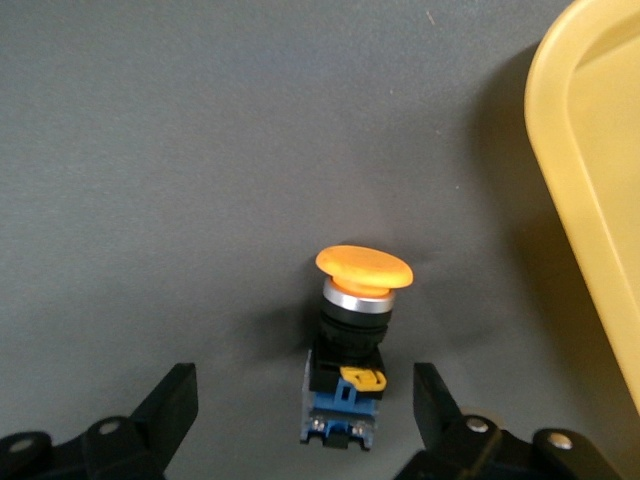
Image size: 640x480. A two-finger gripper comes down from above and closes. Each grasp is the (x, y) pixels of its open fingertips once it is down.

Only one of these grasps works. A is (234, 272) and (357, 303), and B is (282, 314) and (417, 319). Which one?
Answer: B

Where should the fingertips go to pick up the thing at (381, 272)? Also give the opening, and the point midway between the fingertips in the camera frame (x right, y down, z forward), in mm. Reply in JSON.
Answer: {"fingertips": [[288, 328], [402, 340]], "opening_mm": 51, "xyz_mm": [10, 42, 173]}

